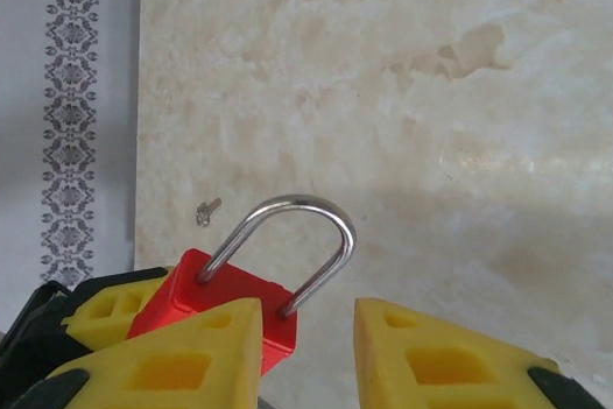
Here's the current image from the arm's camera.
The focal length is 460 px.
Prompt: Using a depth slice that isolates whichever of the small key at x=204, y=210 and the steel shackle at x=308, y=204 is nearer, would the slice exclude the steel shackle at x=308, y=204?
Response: No

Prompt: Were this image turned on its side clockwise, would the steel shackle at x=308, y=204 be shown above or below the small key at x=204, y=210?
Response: Below

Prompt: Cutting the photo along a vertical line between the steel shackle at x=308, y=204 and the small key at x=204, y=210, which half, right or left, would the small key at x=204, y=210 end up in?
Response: Left

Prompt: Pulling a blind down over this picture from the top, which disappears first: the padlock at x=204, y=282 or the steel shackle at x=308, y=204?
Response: The steel shackle

